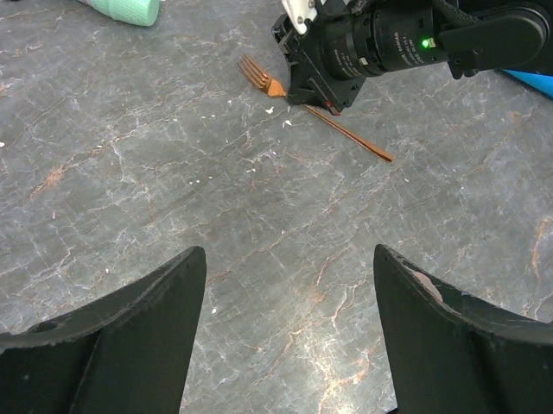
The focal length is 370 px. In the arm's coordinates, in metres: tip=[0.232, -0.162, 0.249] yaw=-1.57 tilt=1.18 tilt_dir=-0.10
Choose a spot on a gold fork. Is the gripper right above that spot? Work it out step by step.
Gold fork: pixel (264, 82)
Going straight down, the gripper lands at: (231, 293)
Gap right in the image ≈ 0.028 m
Gap up in the image ≈ 0.239 m
Image right, in the arm's axes = (cos(yaw), sin(yaw)) = (cos(-1.57), sin(-1.57)) = (0.001, -1.000)
Image up, in the arm's axes = (-sin(yaw), cos(yaw)) = (1.000, 0.001)
Move = gap right · image right + gap up · image up = 0.028 · (0.001, -1.000) + 0.239 · (1.000, 0.001) = (0.239, -0.028) m
Goal = tip + move = (0.232, -0.162) + (0.239, -0.028) = (0.471, -0.190) m
Length of the move = √(0.239² + (-0.028)²) = 0.241 m
Lined up (within 0.02 m)? 0.241 ≥ 0.02, so no
